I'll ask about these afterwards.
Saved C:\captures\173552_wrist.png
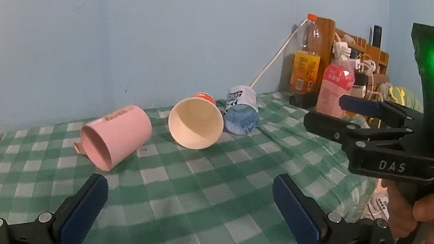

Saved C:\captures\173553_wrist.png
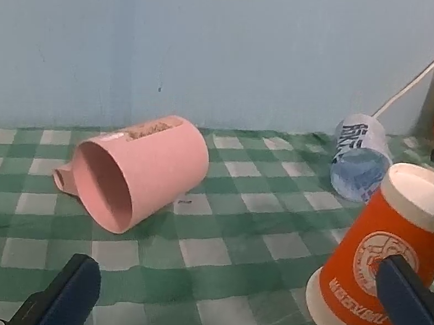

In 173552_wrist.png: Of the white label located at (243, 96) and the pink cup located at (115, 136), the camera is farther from the white label.
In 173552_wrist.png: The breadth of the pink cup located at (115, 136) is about 7 cm.
